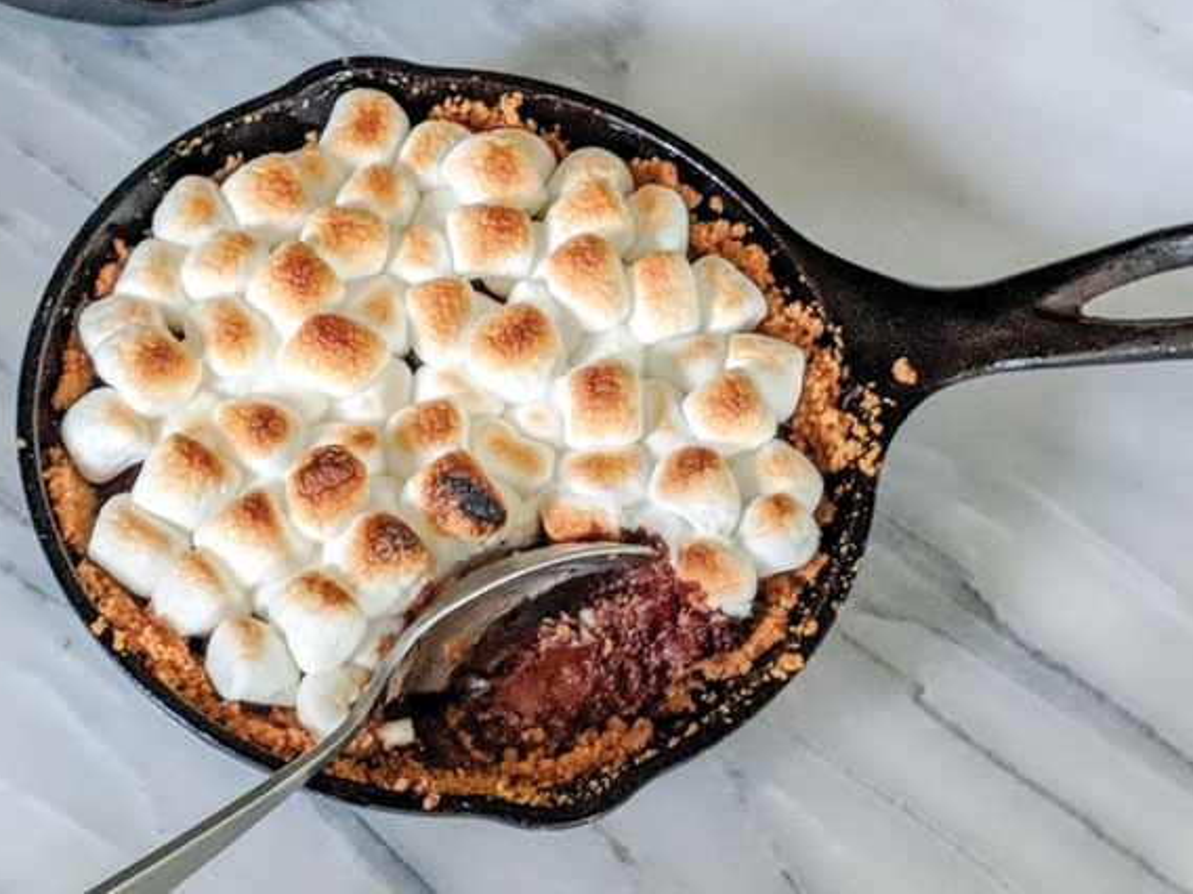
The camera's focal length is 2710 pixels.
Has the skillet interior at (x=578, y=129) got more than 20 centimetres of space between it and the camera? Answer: yep
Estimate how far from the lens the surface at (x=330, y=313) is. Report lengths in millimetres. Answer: The camera is 488 millimetres from the surface at (x=330, y=313).
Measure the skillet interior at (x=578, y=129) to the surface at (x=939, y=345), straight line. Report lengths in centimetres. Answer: 8.0 centimetres or so.
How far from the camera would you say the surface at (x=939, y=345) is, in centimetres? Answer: The surface at (x=939, y=345) sits about 50.1 centimetres away.
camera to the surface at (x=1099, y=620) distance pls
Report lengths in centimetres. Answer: Around 53.3 centimetres.
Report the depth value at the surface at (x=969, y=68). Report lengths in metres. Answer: I'd estimate 0.585 metres.
